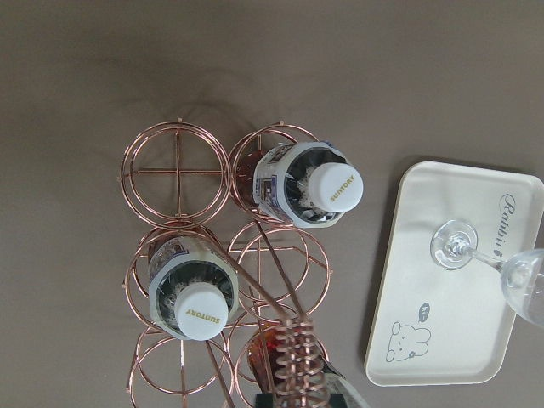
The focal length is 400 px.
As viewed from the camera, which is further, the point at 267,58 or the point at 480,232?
the point at 480,232

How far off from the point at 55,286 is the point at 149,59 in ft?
0.846

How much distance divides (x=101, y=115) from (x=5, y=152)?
9.8 cm

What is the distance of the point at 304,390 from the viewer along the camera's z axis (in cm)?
16.3

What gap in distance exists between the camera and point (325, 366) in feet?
0.978

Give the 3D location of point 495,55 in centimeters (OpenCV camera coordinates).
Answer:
(27.4, -18.6, 48.5)

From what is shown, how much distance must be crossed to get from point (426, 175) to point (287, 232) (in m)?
0.189

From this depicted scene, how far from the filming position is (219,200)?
17.48 inches

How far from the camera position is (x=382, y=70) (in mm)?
456

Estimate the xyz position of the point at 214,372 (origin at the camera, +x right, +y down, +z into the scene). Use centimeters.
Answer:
(-7.1, 20.5, 48.7)

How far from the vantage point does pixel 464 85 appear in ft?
1.586

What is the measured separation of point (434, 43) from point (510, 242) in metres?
0.291

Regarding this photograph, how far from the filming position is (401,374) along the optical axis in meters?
0.552

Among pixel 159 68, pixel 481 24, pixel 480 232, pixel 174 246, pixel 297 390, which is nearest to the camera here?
pixel 297 390

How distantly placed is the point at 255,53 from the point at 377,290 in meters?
0.328

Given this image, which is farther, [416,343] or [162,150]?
[416,343]

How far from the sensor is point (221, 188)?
437mm

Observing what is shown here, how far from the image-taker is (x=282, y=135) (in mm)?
444

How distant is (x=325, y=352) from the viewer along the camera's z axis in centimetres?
50.3

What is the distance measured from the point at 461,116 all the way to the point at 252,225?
0.961 ft

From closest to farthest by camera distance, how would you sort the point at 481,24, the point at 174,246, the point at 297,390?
the point at 297,390, the point at 174,246, the point at 481,24

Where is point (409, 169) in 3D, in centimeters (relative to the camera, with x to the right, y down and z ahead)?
(16.6, -4.5, 48.1)

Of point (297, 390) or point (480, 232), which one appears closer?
point (297, 390)
